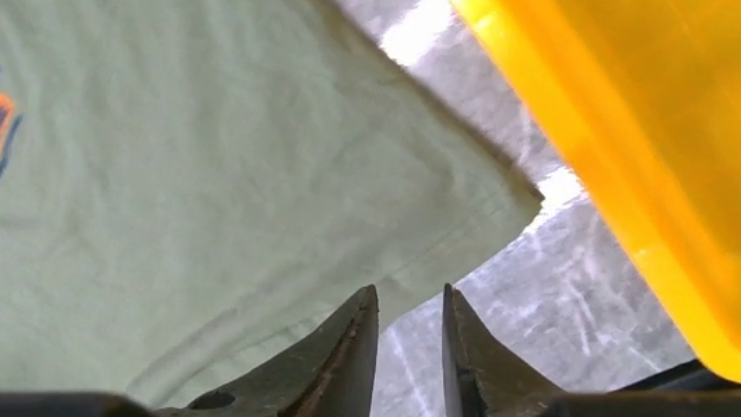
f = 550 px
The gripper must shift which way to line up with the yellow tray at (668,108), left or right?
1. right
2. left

1

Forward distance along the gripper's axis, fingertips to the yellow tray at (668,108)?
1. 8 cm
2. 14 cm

1

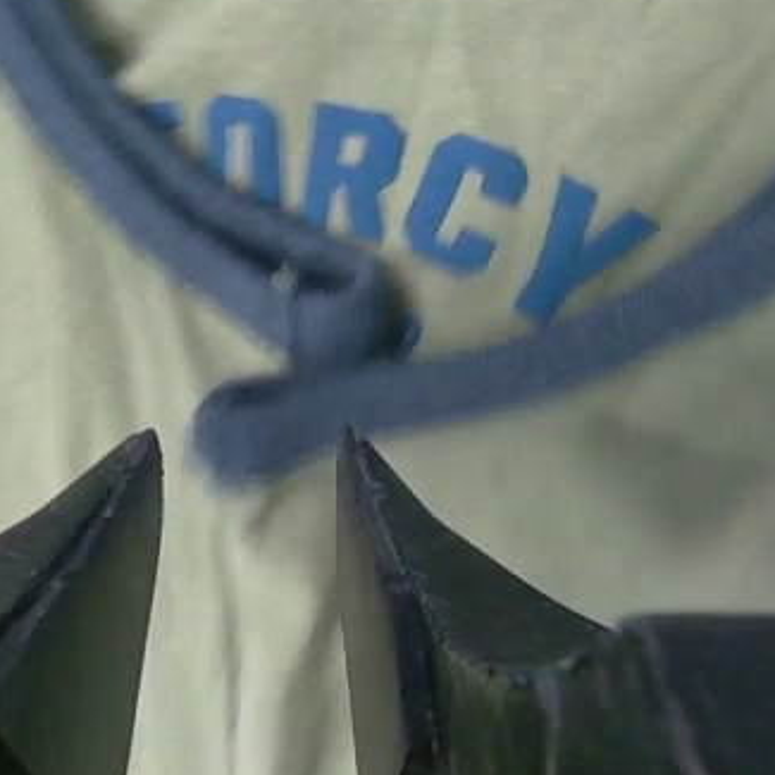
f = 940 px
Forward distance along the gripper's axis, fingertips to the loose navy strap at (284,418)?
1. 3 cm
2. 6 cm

1

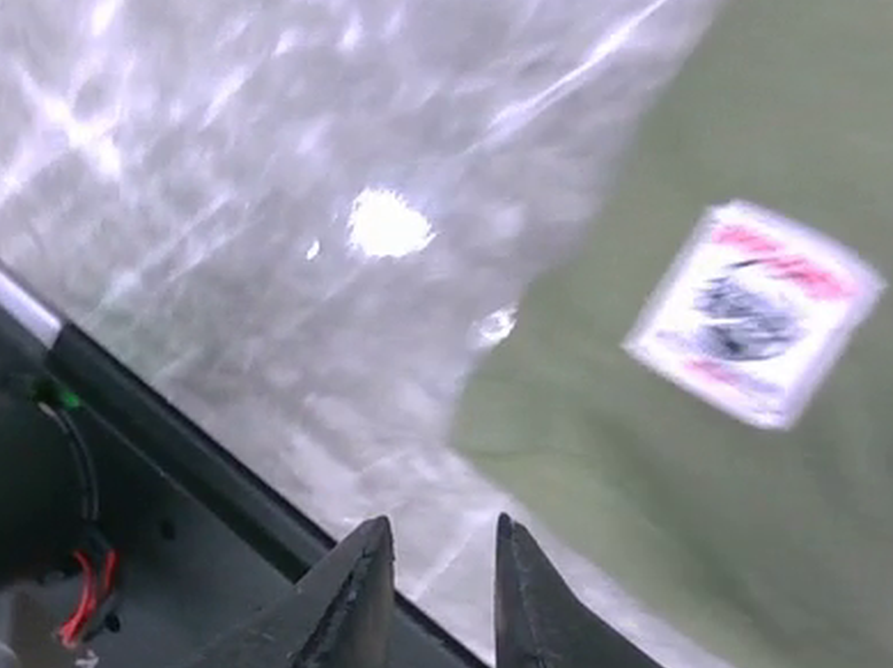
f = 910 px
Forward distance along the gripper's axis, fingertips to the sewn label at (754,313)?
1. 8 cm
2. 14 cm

1

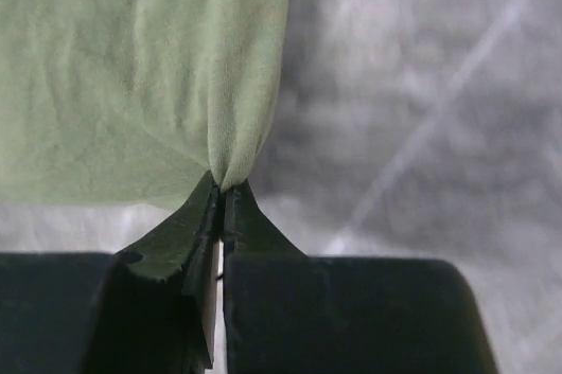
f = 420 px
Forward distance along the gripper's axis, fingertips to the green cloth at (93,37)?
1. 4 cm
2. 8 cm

1

